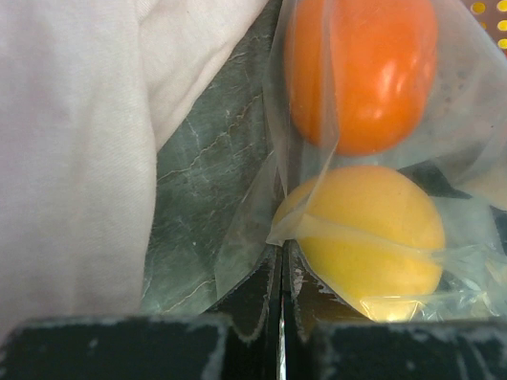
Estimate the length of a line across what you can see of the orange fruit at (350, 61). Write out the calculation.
Real span ≈ 6.6 cm
Edge pixels: (285, 61), (435, 61)
Span in the image = 435 - 285 = 150 px
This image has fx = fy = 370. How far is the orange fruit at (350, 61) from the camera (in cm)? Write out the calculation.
Distance = focal length × real span / span in the image = 370 × 6.6 / 150 = 16.3 cm
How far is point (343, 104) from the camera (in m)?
0.157
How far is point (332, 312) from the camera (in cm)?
7.9
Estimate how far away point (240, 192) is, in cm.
16.8
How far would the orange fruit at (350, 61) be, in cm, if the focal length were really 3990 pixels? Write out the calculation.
Distance = focal length × real span / span in the image = 3990 × 6.6 / 150 = 175.6 cm
